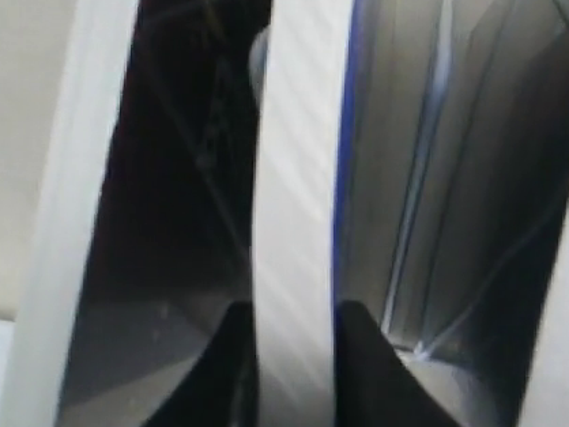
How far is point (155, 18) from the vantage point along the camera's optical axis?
116 millimetres

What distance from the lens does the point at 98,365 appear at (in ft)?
0.41

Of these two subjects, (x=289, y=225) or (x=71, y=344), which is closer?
(x=289, y=225)

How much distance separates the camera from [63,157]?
112 mm

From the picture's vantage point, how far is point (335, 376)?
98 mm

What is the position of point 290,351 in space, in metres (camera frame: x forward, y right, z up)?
(0.091, 0.001, -0.018)

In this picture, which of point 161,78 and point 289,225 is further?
point 161,78

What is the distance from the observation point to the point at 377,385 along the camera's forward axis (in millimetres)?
89

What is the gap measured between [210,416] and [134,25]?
0.210 feet

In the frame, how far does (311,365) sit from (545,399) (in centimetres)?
3.9

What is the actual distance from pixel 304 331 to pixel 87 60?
0.06 metres

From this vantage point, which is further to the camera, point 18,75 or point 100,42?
point 18,75

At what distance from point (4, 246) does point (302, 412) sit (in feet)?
0.97

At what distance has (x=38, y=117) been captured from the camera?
0.34m

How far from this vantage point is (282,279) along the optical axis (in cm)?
9.1

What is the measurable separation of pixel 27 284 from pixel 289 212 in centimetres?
5.1

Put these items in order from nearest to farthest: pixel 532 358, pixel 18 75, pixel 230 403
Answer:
pixel 230 403 → pixel 532 358 → pixel 18 75

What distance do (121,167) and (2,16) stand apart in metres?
0.28

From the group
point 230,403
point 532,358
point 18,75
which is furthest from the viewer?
point 18,75

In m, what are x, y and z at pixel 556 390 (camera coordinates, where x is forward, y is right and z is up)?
(0.103, 0.041, -0.027)

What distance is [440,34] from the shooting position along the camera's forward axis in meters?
0.31

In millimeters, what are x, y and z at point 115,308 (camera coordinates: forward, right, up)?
(126, -31, -17)

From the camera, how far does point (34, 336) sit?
115 mm
